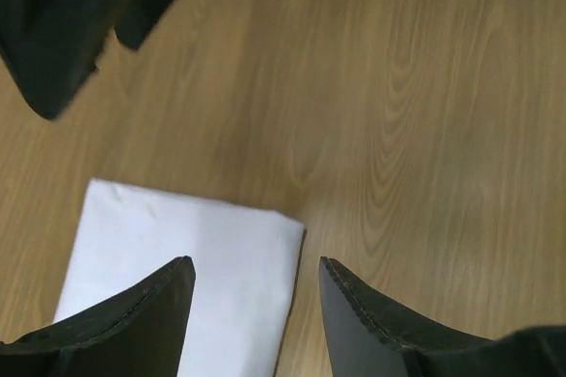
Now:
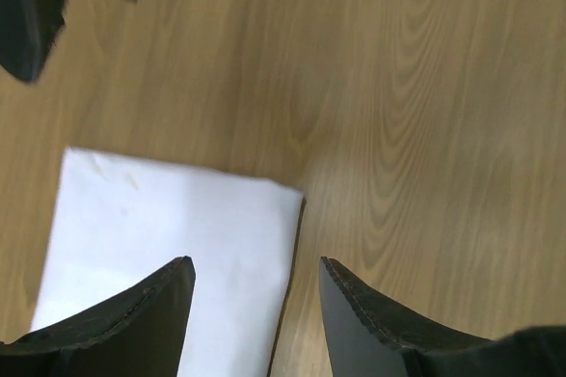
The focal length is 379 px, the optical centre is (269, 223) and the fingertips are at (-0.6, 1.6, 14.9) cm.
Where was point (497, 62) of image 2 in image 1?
[467, 117]
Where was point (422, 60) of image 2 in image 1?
[406, 113]
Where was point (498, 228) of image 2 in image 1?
[472, 257]
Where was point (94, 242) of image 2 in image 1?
[112, 264]
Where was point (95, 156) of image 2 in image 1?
[117, 187]
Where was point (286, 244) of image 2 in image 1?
[289, 268]
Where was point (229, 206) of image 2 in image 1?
[239, 234]
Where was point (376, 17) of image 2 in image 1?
[367, 77]
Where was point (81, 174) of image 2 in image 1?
[103, 202]
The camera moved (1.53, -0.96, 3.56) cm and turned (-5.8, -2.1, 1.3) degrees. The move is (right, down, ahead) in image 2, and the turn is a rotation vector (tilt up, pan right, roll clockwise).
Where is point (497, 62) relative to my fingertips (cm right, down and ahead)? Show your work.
In image 1: (467, 117)
Lens distortion: small
With the camera's turn undone = (467, 117) rotated by (5.8, 2.1, -1.3) degrees = (489, 67)
Parallax in x = 489 - 497 = -8 px, too small to triangulate
Depth ≈ 26.5 cm
Right of the camera ≈ 16.1 cm
Down from the camera ≈ -11.4 cm
From the fingertips = (right, down, depth) - fingertips = (16.1, -11.4, 26.5) - (-0.6, 1.6, 14.9) = (16.7, -13.0, 11.6) cm
Between the fingers? no
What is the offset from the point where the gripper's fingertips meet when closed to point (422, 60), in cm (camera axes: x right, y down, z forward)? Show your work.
In image 1: (406, 113)
Lens distortion: small
With the camera's turn undone = (406, 113) rotated by (5.8, 2.1, -1.3) degrees = (424, 65)
Parallax in y = 65 - 60 = 5 px, too small to triangulate
Depth ≈ 27.7 cm
Right of the camera ≈ 11.3 cm
Down from the camera ≈ -12.1 cm
From the fingertips = (right, down, depth) - fingertips = (11.3, -12.1, 27.7) - (-0.6, 1.6, 14.9) = (11.9, -13.7, 12.8) cm
Between the fingers? no
